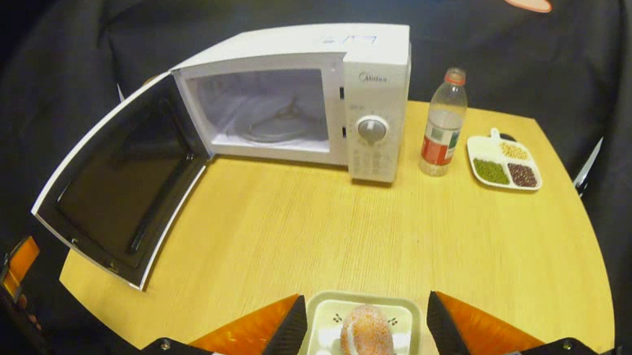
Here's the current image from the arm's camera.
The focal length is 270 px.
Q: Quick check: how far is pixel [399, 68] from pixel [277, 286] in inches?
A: Around 14.1 inches.
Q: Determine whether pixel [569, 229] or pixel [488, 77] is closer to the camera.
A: Pixel [569, 229] is nearer.
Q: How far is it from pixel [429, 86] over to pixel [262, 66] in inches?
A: roughly 18.8 inches
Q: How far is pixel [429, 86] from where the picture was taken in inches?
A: About 24.6 inches.
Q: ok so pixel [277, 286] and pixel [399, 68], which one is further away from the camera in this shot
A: Pixel [277, 286] is the more distant one.
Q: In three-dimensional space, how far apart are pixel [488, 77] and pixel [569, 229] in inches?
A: About 19.4 inches apart.
